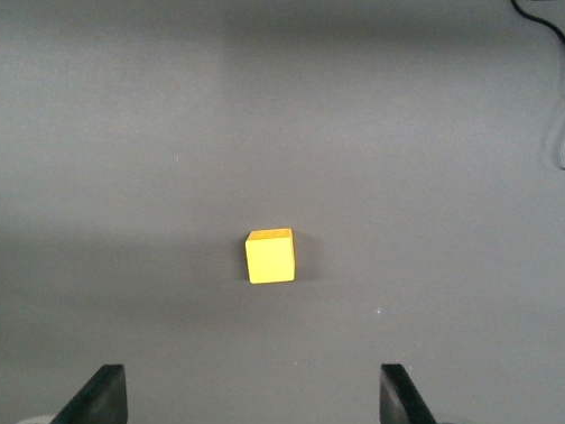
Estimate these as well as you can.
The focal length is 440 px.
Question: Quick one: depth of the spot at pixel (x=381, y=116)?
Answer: 50.6 cm

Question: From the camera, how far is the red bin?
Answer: I can't see the red bin here.

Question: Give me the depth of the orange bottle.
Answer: I don't see the orange bottle anywhere in the frame.

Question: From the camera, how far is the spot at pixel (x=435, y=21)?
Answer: 48.8 cm

